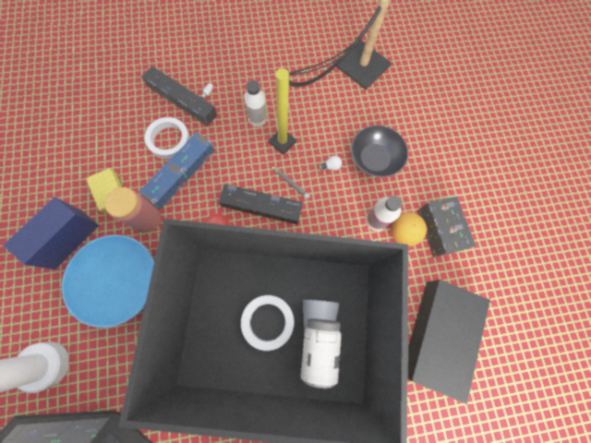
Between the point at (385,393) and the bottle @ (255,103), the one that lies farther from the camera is the bottle @ (255,103).
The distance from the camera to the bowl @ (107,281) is 70 centimetres.
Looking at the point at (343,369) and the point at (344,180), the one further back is the point at (344,180).
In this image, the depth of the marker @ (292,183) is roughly 77 centimetres.
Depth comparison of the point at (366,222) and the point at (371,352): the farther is the point at (366,222).
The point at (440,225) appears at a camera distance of 70 centimetres.
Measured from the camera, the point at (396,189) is 79 centimetres away.
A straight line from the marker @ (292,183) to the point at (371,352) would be 41 centimetres long.
